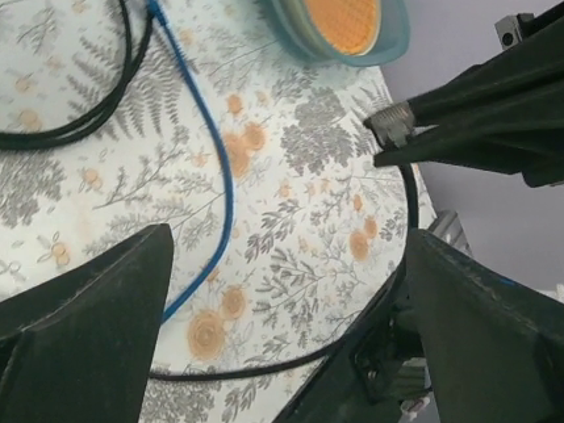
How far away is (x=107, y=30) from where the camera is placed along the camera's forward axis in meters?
0.424

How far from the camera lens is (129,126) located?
1.394 ft

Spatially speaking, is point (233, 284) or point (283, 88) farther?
point (283, 88)

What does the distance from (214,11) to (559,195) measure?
1.879ft

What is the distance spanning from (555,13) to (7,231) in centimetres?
33.8

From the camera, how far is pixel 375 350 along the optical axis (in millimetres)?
615

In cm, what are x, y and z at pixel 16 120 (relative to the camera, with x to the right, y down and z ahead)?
(-18.5, -6.4, 35.7)

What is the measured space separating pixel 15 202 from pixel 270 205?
0.825 feet

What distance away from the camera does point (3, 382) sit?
6.5 cm

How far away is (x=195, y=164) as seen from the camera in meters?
0.470

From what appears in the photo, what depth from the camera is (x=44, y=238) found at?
14.11 inches

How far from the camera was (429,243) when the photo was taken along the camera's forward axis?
0.415ft

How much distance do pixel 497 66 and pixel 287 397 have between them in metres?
0.407

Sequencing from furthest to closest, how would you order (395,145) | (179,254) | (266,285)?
(266,285) > (179,254) > (395,145)

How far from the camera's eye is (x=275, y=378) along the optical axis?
1.638 ft

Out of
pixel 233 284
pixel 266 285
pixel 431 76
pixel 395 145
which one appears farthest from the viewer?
pixel 431 76

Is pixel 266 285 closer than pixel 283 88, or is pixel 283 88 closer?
pixel 266 285

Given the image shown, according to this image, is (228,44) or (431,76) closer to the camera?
(228,44)

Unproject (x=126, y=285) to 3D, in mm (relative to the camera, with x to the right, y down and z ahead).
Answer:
(-33, 16, 111)

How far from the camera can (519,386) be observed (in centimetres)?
7.6

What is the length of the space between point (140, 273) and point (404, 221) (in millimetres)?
655

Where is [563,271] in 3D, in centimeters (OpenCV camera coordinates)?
(44.4, 9.4, 80.8)

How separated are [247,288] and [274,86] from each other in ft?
0.758
